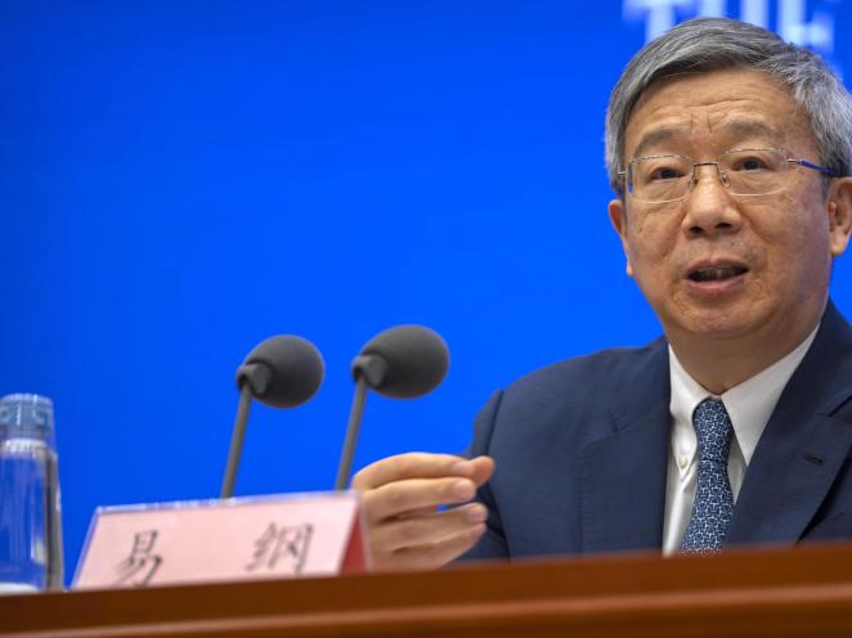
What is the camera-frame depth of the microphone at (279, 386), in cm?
449.6
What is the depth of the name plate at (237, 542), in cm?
427.5
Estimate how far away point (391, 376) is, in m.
4.490
